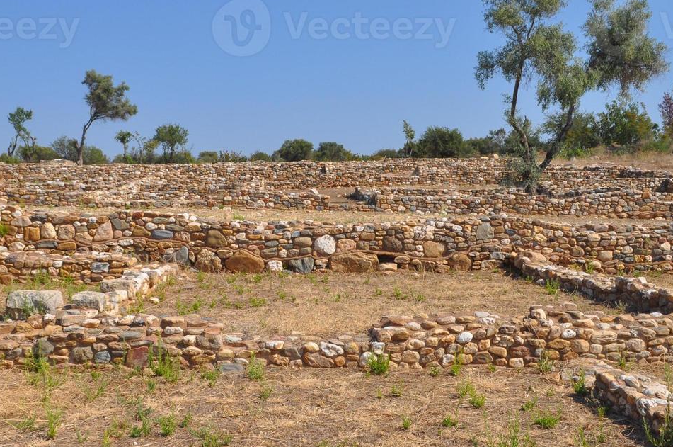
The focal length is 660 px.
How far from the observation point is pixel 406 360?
7402 mm

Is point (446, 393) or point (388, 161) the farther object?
point (388, 161)

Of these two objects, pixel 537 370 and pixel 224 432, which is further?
pixel 537 370

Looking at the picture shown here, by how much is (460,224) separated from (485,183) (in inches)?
688

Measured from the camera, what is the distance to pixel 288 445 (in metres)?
5.19

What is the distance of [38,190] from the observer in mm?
24069

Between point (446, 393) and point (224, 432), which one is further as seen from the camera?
point (446, 393)

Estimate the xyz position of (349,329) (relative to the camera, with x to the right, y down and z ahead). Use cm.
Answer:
(17, 137, 860)

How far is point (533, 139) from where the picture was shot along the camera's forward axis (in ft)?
93.2

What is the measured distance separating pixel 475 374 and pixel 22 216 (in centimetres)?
1037

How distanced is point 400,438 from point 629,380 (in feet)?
7.99

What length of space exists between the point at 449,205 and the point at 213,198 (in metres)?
8.75

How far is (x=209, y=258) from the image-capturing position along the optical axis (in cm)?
1356

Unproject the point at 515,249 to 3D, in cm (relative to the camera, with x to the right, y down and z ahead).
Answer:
(386, 56, 1467)

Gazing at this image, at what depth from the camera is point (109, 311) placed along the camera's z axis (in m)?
8.22

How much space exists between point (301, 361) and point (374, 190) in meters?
19.3

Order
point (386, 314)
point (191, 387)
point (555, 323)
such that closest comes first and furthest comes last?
point (191, 387) < point (555, 323) < point (386, 314)

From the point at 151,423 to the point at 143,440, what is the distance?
30cm

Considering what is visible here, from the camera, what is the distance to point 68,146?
5236cm

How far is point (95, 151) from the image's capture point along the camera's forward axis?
2125 inches

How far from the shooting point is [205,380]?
669 cm

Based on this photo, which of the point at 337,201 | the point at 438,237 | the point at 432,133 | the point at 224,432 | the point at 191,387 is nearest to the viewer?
the point at 224,432

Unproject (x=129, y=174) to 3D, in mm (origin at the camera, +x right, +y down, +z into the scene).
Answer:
(-9123, -2152, 28698)
